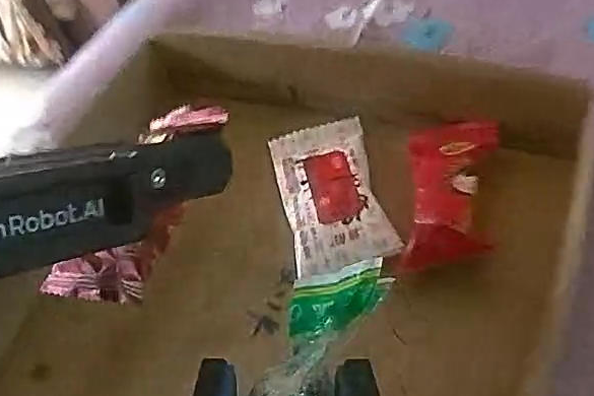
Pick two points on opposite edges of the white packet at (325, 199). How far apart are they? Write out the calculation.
Actual size: about 3.3 cm
Edge pixels: (284, 210), (369, 188)
Apparent size = sqrt((369 - 284)^2 + (210 - 188)^2) = 88 px
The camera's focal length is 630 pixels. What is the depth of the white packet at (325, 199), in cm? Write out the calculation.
Distance from the camera = focal length * actual size / apparent size = 630 * 3.3 / 88 = 23.6 cm
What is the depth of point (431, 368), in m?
0.19
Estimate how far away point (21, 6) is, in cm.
151.8
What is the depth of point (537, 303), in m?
0.19
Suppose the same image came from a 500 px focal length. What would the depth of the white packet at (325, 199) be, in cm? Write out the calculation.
Distance from the camera = focal length * actual size / apparent size = 500 * 3.3 / 88 = 18.8 cm
